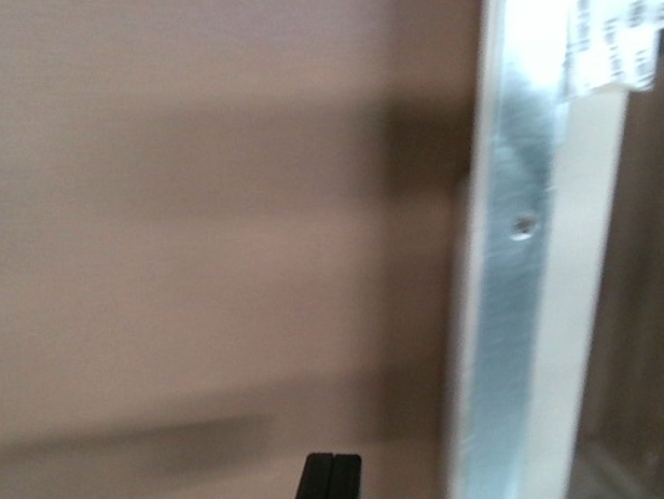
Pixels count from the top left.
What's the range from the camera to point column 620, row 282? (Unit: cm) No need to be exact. 21 cm
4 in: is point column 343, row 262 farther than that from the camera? yes
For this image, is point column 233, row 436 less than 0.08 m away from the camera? no
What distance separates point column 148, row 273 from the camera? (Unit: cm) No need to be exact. 17 cm
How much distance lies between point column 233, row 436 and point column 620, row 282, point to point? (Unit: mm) 152 mm
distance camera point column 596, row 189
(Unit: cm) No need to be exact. 16 cm
